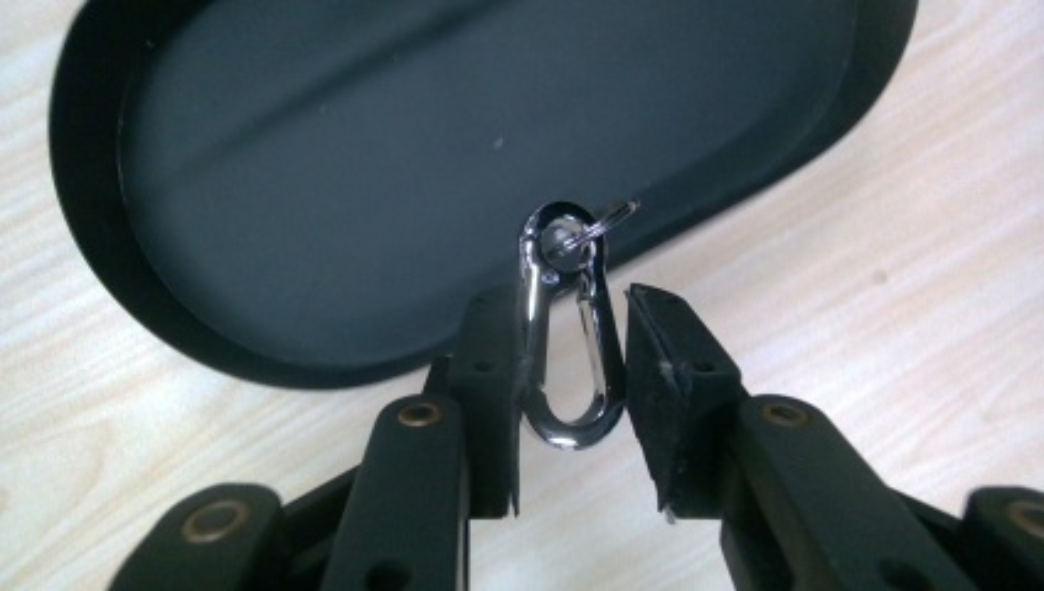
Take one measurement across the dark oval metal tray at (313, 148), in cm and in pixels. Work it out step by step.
Actual span ≈ 24.0 cm
Edges: (60, 193), (749, 193)
Span in the image = 749 − 60 = 689 px
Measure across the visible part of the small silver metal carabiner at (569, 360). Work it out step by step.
Actual span ≈ 4.7 cm
Edges: (564, 446), (579, 208)
Span in the image = √((579 − 564)² + (446 − 208)²) = 238 px
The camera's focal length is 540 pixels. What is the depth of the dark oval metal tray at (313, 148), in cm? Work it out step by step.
Distance = focal length × actual span ÷ span in the image = 540 × 24.0 ÷ 689 = 18.8 cm
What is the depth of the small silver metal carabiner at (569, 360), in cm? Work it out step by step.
Distance = focal length × actual span ÷ span in the image = 540 × 4.7 ÷ 238 = 10.7 cm
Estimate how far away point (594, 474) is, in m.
0.218
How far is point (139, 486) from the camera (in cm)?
19.7
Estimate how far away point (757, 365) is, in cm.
22.2
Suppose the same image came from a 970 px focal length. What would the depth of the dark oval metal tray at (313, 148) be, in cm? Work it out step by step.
Distance = focal length × actual span ÷ span in the image = 970 × 24.0 ÷ 689 = 33.8 cm
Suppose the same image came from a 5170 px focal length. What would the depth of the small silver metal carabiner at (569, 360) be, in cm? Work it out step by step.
Distance = focal length × actual span ÷ span in the image = 5170 × 4.7 ÷ 238 = 102.1 cm
